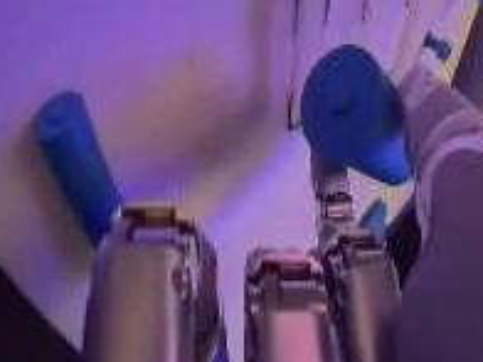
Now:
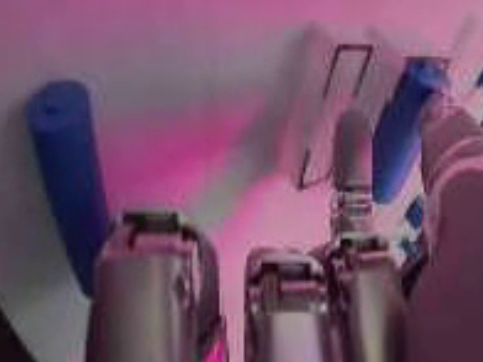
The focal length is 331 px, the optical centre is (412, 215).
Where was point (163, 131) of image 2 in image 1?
[154, 109]
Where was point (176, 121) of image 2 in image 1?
[163, 96]
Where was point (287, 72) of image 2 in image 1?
[257, 22]
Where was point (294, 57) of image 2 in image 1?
[261, 6]
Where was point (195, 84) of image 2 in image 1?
[174, 58]
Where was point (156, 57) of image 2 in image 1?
[134, 46]
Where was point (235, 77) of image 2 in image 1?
[209, 40]
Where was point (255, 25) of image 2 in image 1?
out of view
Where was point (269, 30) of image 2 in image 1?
out of view
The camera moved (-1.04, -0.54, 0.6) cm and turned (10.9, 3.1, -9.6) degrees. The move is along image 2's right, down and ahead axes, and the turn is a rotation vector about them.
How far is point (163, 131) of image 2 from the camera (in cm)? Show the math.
In image 1: (154, 109)
Lens distortion: too large to triangulate
Estimated depth ≈ 7.8 cm
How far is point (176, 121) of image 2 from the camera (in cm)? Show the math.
In image 1: (163, 96)
Lens distortion: too large to triangulate
Estimated depth ≈ 8.0 cm
